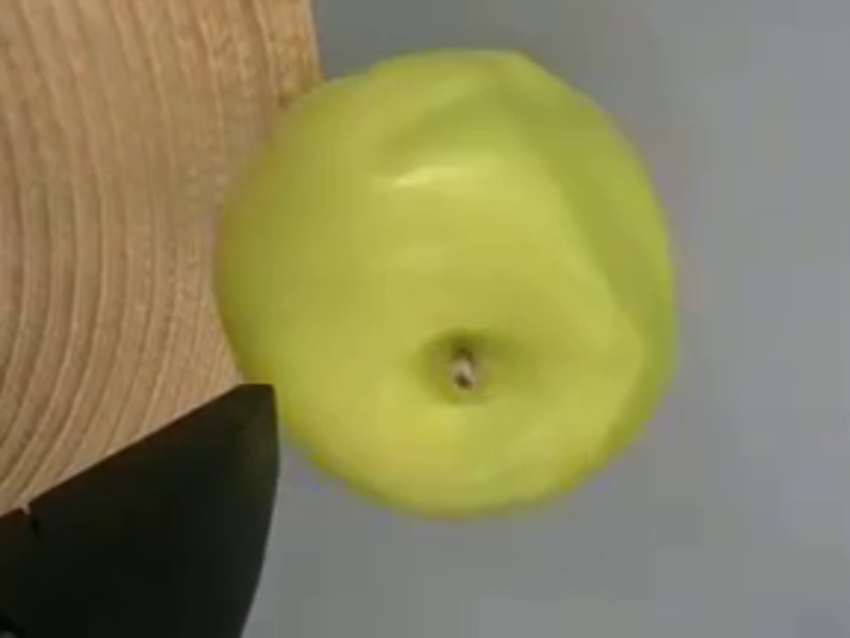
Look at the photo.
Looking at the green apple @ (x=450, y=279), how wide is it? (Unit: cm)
About 6.9 cm, judging by the image.
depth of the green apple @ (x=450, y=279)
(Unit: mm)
Roughly 134 mm from the viewpoint.
